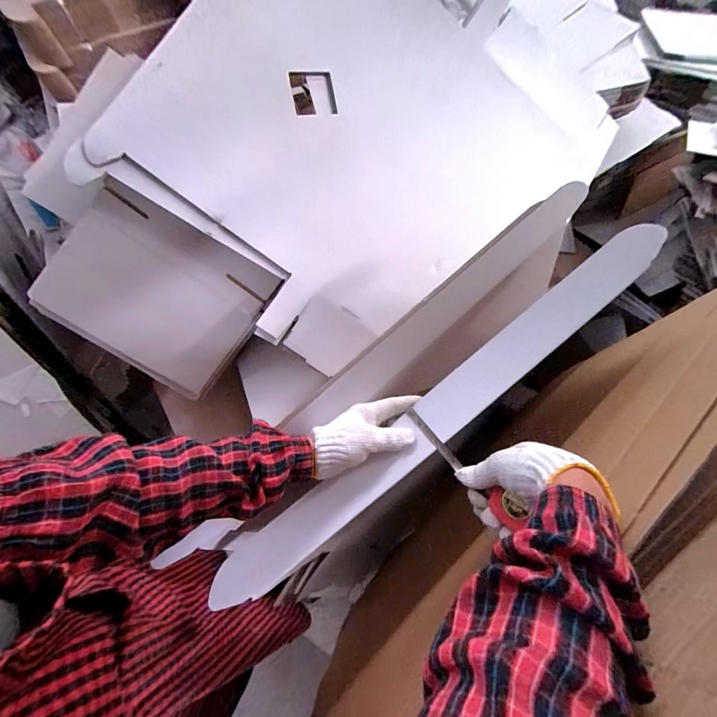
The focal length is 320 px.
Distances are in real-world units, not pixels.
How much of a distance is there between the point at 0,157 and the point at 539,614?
2.06 meters

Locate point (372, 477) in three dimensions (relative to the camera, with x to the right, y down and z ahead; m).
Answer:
(0.017, 0.141, 0.384)

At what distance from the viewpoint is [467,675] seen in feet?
0.55

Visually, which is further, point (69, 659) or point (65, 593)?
point (69, 659)

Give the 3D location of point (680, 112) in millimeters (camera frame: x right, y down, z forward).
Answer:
(848, -648, 848)

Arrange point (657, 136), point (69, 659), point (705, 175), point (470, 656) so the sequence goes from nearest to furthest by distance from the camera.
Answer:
point (470, 656) < point (69, 659) < point (705, 175) < point (657, 136)

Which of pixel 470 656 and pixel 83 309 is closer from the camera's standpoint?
pixel 470 656

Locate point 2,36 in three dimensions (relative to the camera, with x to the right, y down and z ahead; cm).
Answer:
(-122.6, -110.7, 110.9)

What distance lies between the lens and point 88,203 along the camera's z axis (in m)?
0.58

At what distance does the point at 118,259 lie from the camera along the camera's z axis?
59.9cm

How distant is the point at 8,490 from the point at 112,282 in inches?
20.16

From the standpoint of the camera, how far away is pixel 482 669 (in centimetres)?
15.8

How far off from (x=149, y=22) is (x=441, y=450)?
1.40m

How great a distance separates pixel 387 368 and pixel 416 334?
0.06 meters

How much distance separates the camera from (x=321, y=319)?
0.60 meters

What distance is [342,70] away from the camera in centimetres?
83.5

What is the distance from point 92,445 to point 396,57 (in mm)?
972

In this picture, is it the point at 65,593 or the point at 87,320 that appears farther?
the point at 87,320

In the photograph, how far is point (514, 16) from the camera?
0.62 metres

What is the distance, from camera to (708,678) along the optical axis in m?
0.18

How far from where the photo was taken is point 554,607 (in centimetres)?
17.8

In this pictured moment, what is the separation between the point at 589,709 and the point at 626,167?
1146mm

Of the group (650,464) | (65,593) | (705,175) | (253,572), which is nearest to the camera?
(65,593)
